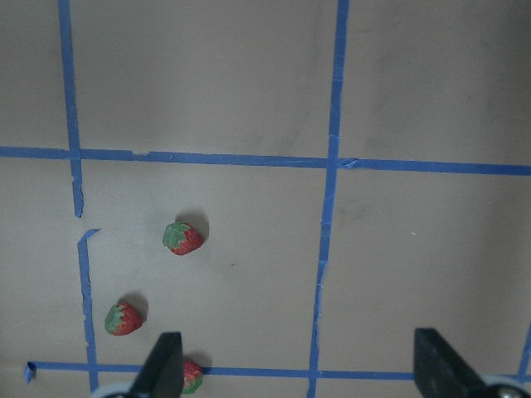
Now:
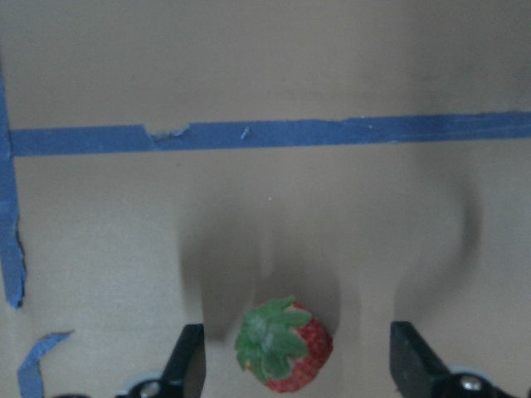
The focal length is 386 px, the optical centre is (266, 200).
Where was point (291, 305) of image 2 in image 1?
[183, 223]
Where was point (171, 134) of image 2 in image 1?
[142, 155]
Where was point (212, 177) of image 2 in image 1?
[158, 172]
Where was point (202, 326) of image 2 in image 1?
[152, 230]
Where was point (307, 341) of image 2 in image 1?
[186, 235]
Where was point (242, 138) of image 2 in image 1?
[170, 158]
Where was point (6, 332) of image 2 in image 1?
[74, 227]
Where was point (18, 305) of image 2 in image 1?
[79, 217]
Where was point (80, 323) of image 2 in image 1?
[104, 226]
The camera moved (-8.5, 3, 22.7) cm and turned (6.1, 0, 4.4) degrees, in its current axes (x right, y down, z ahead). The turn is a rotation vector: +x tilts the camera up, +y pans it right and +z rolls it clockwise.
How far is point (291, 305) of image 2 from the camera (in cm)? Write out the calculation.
In image 1: (183, 223)
Lens distortion: small
Corrected for the turn = (183, 223) rotated by (-6.1, 0, -4.4) degrees = (186, 271)
Shift in x = 186 - 291 = -105 px
Pixels from centre = 186 - 266 = -80 px
Depth = (focal length * move right - pixels from centre * move ahead) / shift = (386 * (-8.5) - (-80) * 22.7) / (-105) = (-3281 - (-1816)) / (-105) = -1465 / (-105) = 14.0 cm
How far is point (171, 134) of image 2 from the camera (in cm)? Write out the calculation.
In image 1: (142, 155)
Lens distortion: small
Corrected for the turn = (142, 155) rotated by (-6.1, 0, -4.4) degrees = (141, 206)
Shift in y = 206 - 134 = 72 px
Pixels from centre = 206 - 200 = 6 px
Depth = (focal length * move down - pixels from centre * move ahead) / shift = (386 * 3 - 6 * 22.7) / 72 = (1158 - 136.2) / 72 = 1021.8 / 72 = 14.2 cm
